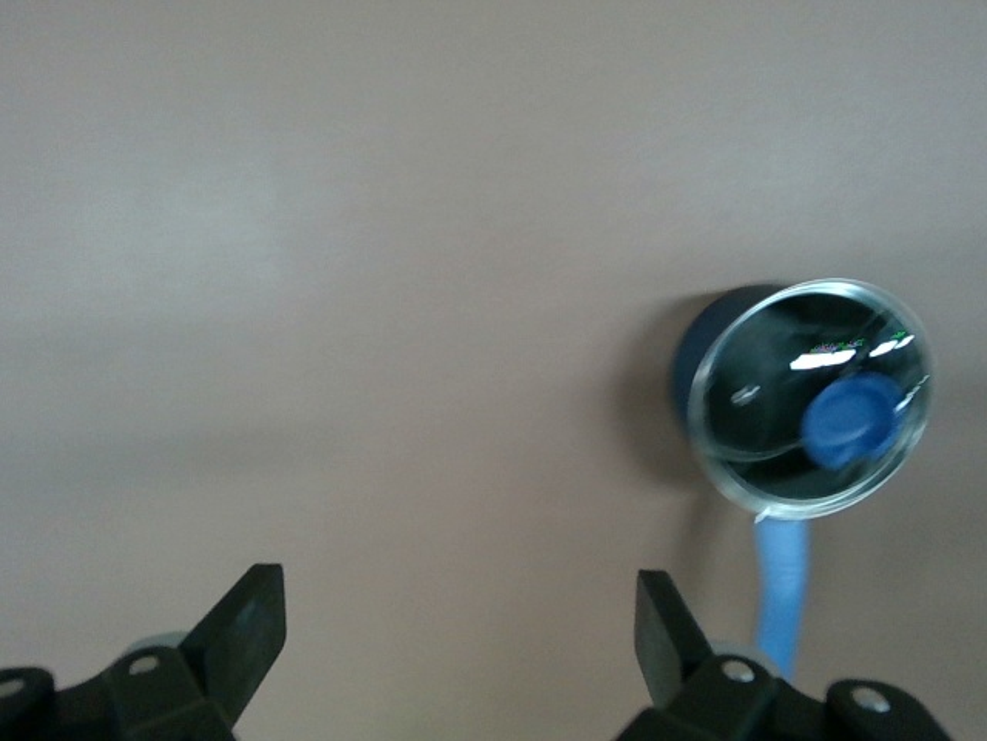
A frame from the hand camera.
Tell me how to nudge the arm so it's aiming right at the lidded pot seen at (704,348). Reply in plain English. Translate 159 millimetres right and 59 millimetres up.
Along the line the hand is pointing, how far ahead of the fingertips does the lidded pot seen at (704,348) lie? Reply in plain English. It's 277 millimetres.
